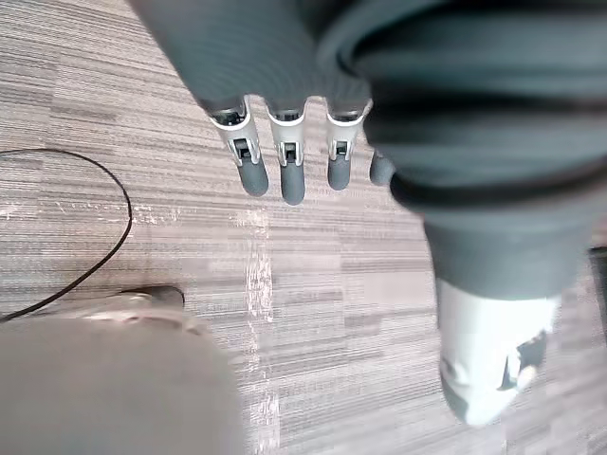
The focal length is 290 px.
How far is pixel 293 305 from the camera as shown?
0.602 m

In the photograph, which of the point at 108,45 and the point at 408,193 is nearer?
the point at 408,193

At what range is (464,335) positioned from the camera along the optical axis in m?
0.071

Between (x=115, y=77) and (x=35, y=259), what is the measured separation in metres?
0.350

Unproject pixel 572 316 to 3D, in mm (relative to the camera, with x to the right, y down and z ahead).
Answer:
(920, 287, 1013)

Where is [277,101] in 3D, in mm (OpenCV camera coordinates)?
(-11, -42, 91)

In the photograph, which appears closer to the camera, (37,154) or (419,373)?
(37,154)

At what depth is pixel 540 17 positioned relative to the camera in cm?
3.9

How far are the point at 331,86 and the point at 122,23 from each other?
2.337ft

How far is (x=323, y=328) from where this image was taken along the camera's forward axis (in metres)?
0.622

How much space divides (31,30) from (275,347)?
0.728 metres

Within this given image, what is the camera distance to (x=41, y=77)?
492mm

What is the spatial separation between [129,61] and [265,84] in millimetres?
646

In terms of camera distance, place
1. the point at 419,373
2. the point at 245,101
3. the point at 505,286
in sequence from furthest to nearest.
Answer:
1. the point at 419,373
2. the point at 245,101
3. the point at 505,286

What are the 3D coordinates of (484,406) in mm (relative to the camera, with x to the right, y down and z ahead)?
(47, 47, 79)

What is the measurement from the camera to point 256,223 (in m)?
0.594

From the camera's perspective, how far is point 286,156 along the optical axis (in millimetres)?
150

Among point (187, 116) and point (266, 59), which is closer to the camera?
point (266, 59)

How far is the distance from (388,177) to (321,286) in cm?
50.0

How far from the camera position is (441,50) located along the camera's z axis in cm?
4.5

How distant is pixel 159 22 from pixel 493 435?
1068 millimetres

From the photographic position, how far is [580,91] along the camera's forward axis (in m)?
0.043

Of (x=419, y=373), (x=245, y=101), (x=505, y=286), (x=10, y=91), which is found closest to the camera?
(x=505, y=286)
